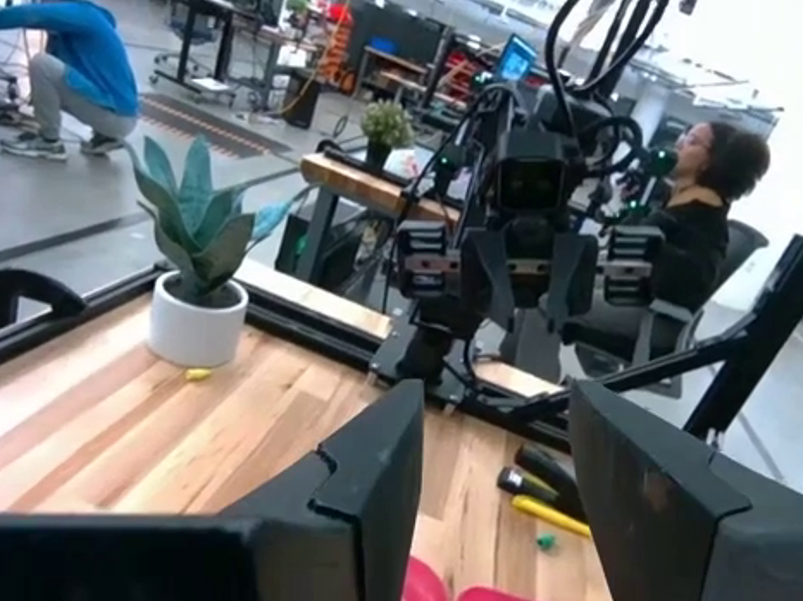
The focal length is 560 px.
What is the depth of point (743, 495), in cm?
6.2
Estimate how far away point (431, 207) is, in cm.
178.2
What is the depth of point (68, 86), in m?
3.099
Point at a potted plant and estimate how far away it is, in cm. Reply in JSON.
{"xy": [204, 229], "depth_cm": 58.5}
